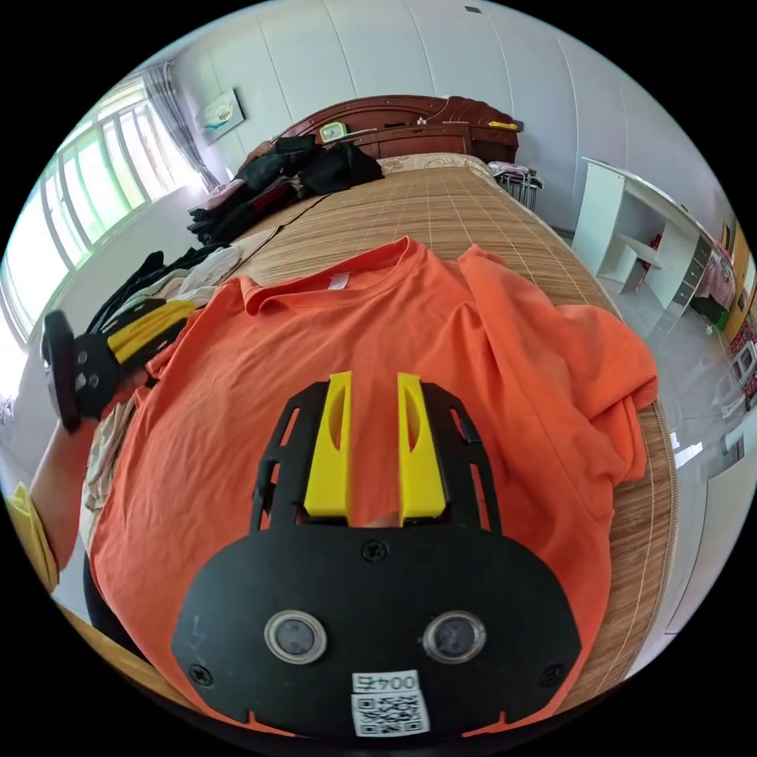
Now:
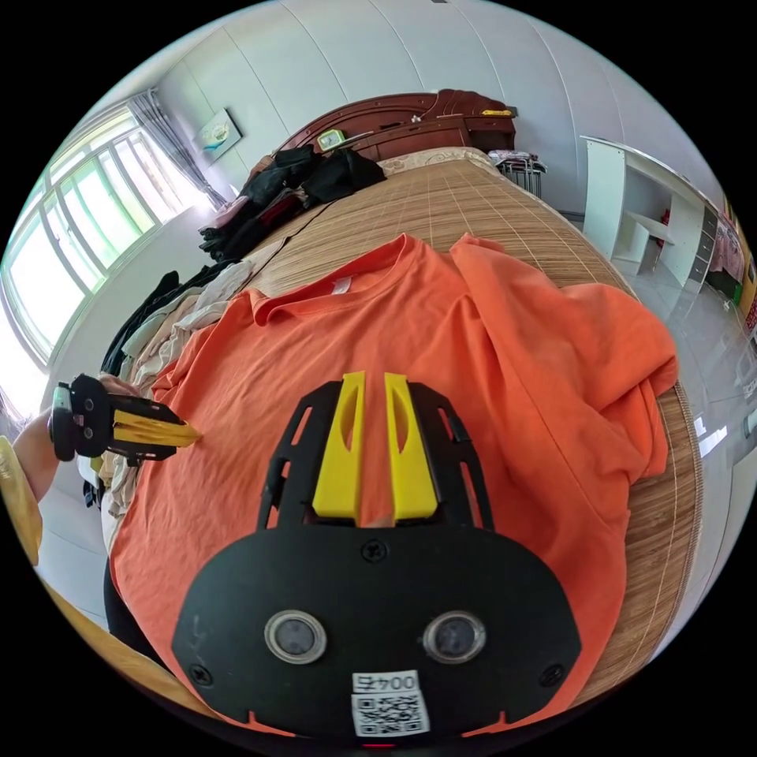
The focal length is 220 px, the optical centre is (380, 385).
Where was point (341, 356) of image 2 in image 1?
[340, 353]
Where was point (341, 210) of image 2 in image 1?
[337, 204]
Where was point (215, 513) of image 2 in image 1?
[201, 512]
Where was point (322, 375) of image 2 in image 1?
[321, 371]
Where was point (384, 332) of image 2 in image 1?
[384, 332]
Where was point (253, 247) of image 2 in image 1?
[242, 232]
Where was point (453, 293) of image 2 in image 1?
[454, 300]
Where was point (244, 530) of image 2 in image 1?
[235, 531]
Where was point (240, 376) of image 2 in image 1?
[228, 366]
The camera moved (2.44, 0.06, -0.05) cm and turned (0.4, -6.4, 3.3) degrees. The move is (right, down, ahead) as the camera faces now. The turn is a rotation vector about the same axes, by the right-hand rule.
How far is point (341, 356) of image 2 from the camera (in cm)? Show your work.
In image 1: (340, 353)
Lens distortion: small
Without the rotation = (340, 353) rotated by (-0.4, 6.4, -3.3) degrees = (363, 357)
Shift in x = 363 − 341 = 22 px
Pixels from centre = 363 − 380 = -17 px
Depth = (focal length × move right − pixels from centre × move ahead) ÷ shift = (220 × 2.44 − (-17) × (-0.05)) ÷ 22 = (536.8 − 0.85) ÷ 22 = 535.95 ÷ 22 = 24.4 cm
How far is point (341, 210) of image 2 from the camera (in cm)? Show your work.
In image 1: (337, 204)
Lens distortion: too large to triangulate
Estimated depth ≈ 75.1 cm
